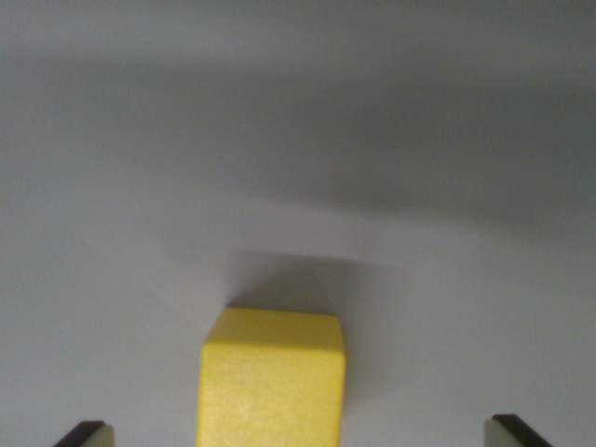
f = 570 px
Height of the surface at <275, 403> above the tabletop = 4.1 cm.
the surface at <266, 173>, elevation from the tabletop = 0.0 cm.
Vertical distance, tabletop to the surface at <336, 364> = 4.0 cm.
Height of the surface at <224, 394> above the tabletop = 4.2 cm.
